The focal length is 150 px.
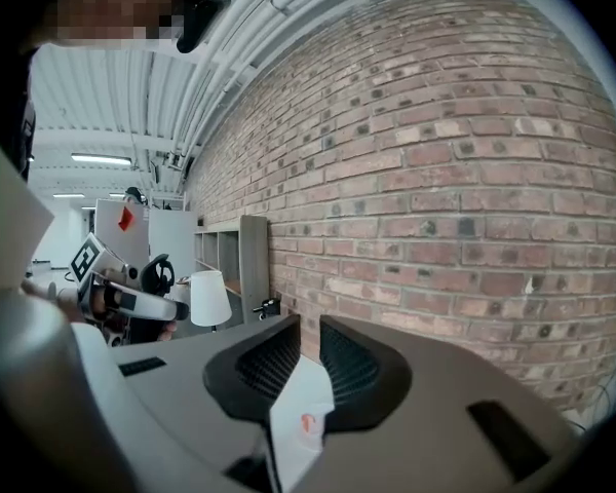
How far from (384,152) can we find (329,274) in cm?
39.4

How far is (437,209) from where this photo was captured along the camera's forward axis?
28.7cm

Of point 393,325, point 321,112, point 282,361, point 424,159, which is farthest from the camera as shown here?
point 321,112

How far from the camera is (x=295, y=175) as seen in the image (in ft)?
1.883

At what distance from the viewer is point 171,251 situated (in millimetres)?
1269

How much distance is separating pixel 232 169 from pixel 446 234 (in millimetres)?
1222

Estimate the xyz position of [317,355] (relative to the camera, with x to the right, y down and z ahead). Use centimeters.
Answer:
(3.8, 42.9, 54.2)

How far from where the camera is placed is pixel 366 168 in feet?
1.285

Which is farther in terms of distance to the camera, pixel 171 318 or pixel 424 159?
pixel 424 159

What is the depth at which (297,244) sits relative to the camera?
582mm

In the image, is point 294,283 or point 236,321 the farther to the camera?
point 236,321

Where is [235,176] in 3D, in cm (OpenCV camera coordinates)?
(-49.5, -47.9, 95.0)

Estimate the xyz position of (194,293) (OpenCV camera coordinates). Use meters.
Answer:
(-0.408, 0.171, 0.479)

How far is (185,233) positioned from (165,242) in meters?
0.219

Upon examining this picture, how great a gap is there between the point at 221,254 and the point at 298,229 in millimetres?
468

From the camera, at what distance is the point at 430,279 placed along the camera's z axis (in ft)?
1.003

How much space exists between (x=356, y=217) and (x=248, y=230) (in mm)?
420

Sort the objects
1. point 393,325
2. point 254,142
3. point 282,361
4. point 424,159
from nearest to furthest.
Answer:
point 282,361, point 424,159, point 393,325, point 254,142

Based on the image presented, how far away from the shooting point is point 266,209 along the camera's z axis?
0.707 meters

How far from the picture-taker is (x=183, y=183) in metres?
3.002

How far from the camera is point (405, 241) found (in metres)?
0.343

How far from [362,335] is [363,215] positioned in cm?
37.9
